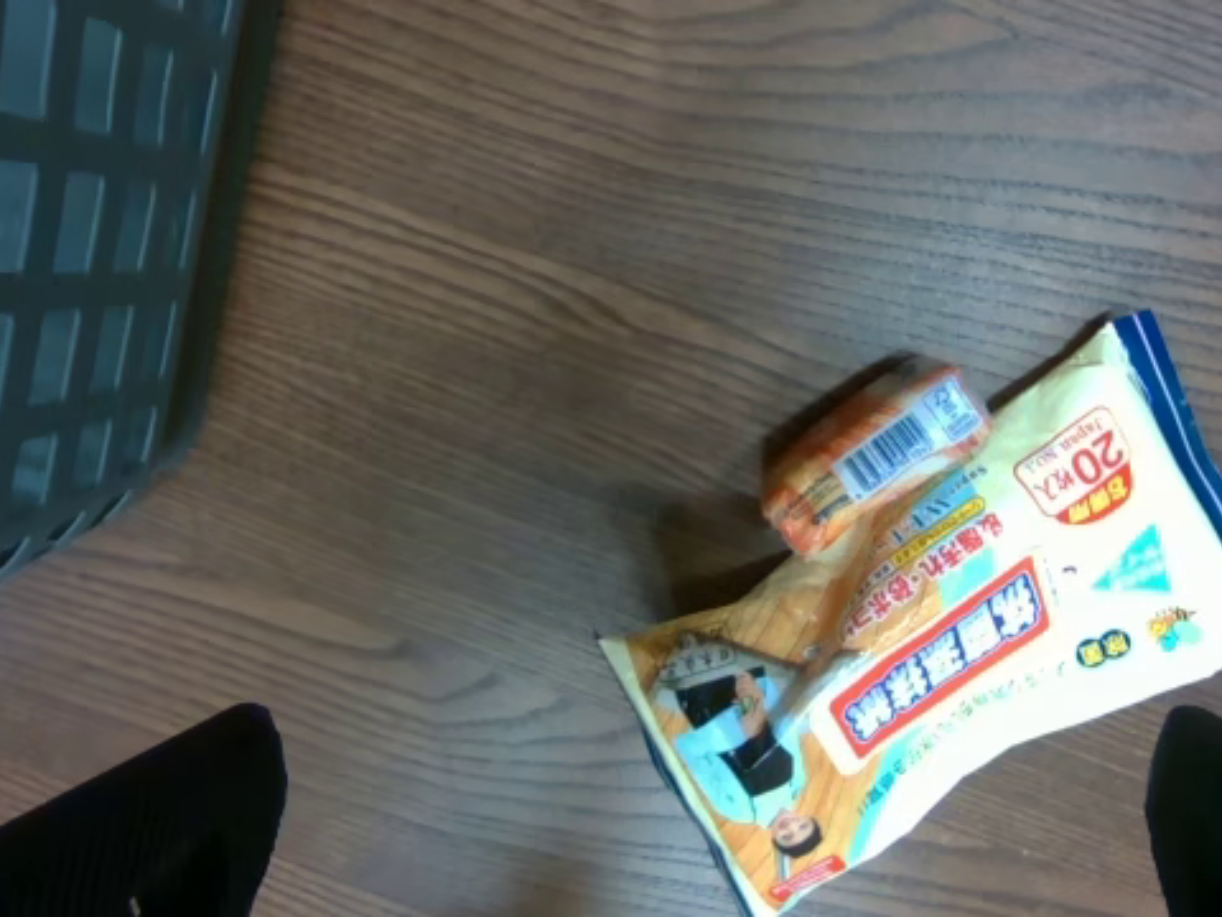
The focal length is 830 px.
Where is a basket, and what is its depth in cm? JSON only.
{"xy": [72, 105], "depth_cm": 19.6}
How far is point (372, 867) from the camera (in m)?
0.35
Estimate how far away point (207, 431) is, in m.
0.32
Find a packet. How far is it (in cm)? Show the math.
Pixel: (1034, 587)
Edge pixels: (650, 742), (1204, 455)
Size in the image = sqrt((1204 - 650)^2 + (742 - 455)^2) = 624 px
Actual size ≈ 21.5 cm
Distance = focal length * actual size / size in the image = 830 * 21.5 / 624 = 28.6 cm
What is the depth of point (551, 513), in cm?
31.9
